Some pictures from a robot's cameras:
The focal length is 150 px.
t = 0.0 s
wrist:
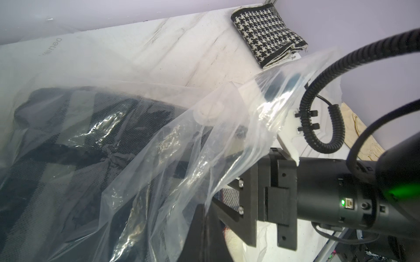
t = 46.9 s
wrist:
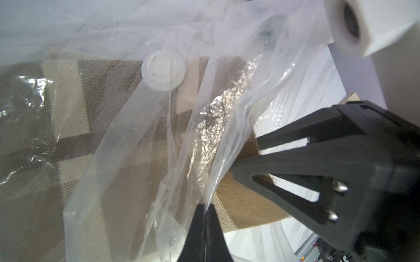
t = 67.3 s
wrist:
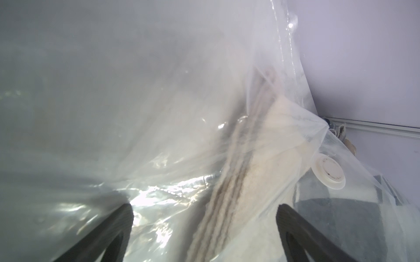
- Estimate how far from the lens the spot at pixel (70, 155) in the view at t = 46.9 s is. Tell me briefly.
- Depth: 181 mm.
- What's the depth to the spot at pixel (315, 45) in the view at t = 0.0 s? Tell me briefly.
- Approximately 606 mm.
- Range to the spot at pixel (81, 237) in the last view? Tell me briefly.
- Maybe 77 mm.
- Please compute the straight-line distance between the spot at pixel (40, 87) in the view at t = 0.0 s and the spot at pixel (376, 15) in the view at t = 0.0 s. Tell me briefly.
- About 899 mm apart.
